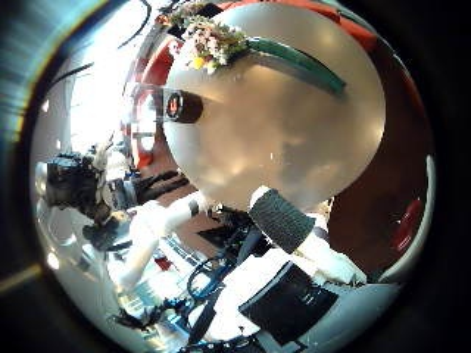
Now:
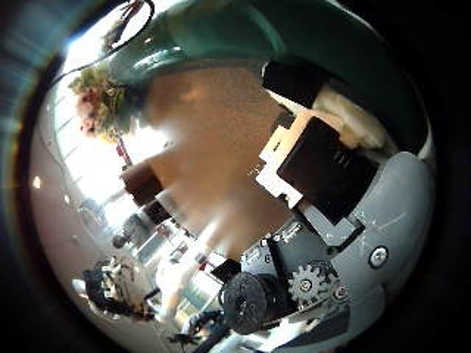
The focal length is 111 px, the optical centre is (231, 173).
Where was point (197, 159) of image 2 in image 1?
[259, 83]
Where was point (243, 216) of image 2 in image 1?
[273, 109]
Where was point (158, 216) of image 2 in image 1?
[143, 191]
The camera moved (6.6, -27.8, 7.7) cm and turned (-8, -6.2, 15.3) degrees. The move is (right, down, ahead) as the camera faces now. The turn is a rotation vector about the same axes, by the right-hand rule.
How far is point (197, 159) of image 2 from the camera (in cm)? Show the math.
Match in image 1: (259, 83)
Lens distortion: too large to triangulate
Estimated depth ≈ 12.4 cm
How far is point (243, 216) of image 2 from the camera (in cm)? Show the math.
Match in image 1: (273, 109)
Lens distortion: too large to triangulate
Estimated depth ≈ 13.5 cm
